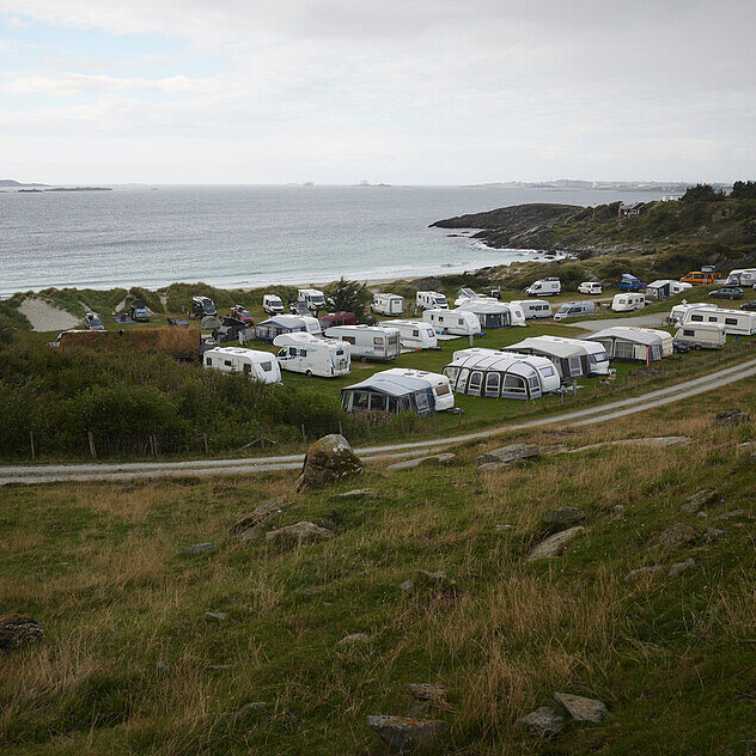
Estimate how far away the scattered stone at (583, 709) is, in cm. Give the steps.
Endpoints: (554, 697), (607, 709)
Actual size ~ 39.7 cm
Size in pixels = sqrt((607 - 554)**2 + (709 - 697)**2) = 54 px
Focal length ~ 700 px
Distance = focal length * actual size / size in pixels = 700 * 39.7 / 54 = 514.6 cm
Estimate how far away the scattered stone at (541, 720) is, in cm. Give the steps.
Endpoints: (530, 731), (561, 714)
Actual size ~ 25.0 cm
Size in pixels = sqrt((561 - 530)**2 + (731 - 714)**2) = 35 px
Distance = focal length * actual size / size in pixels = 700 * 25.0 / 35 = 500.0 cm
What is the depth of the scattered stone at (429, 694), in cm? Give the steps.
Endpoints: (407, 690), (447, 692)
Actual size ~ 32.5 cm
Size in pixels = sqrt((447 - 407)**2 + (692 - 690)**2) = 40 px
Distance = focal length * actual size / size in pixels = 700 * 32.5 / 40 = 568.8 cm
